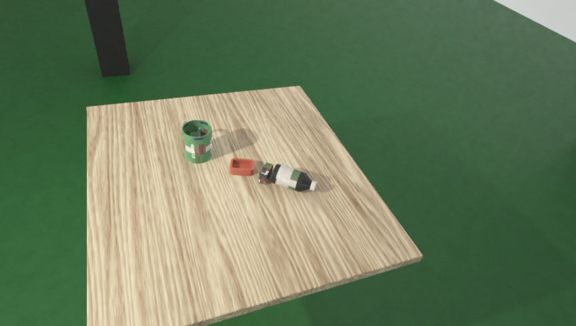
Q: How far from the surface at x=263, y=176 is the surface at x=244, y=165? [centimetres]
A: Approx. 9.9 cm.
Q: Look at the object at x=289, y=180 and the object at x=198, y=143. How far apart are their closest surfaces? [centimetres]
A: Approx. 22.5 cm.
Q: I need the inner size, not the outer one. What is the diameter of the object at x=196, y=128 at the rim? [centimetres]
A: Approx. 8.6 cm.
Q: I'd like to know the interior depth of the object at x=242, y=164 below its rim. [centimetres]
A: Approx. 1.8 cm.
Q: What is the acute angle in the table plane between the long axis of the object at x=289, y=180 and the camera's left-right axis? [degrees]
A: Approx. 19 degrees.
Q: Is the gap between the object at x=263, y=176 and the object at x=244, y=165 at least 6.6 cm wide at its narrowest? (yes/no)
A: No.
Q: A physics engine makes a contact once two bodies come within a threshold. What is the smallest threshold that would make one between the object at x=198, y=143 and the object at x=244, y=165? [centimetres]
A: Approx. 7.4 cm.
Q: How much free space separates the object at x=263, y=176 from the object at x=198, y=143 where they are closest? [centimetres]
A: Approx. 18.6 cm.
